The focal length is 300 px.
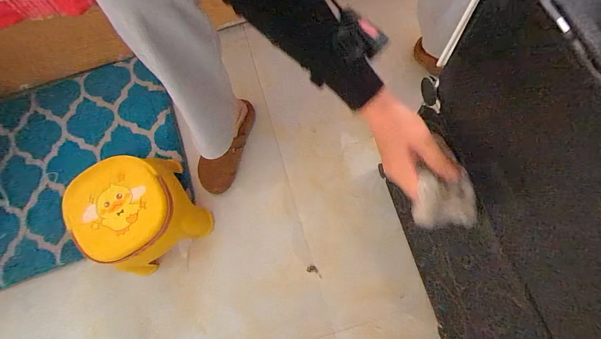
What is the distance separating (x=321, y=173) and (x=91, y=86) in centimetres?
70.1

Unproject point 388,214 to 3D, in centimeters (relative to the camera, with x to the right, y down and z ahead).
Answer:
(20.6, 10.5, 70.5)

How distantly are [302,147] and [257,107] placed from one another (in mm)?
159

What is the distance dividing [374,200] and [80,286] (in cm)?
70.4

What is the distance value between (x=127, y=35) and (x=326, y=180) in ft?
1.694

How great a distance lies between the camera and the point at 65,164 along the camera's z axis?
81.3 centimetres

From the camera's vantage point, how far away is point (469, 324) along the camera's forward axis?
467mm

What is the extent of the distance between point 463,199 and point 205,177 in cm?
58.0

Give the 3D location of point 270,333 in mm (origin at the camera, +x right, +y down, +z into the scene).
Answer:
(-65, 353, 653)

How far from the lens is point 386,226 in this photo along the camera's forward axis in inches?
27.56

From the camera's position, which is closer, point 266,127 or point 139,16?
point 139,16

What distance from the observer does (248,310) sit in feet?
2.213

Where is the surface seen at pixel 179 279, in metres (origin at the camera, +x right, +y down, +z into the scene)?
(-0.281, 0.254, 0.703)

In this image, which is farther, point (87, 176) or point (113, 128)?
point (113, 128)

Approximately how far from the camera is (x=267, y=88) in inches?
32.92

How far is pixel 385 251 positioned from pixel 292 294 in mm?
229

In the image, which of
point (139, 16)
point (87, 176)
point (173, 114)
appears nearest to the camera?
point (139, 16)

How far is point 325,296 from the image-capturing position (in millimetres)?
662

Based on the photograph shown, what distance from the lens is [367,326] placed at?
0.646 m

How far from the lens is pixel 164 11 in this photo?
38.0cm

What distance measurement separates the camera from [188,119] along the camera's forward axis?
1.699ft

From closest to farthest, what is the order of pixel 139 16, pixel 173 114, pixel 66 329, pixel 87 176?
pixel 139 16 < pixel 87 176 < pixel 66 329 < pixel 173 114

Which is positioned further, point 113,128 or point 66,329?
point 113,128
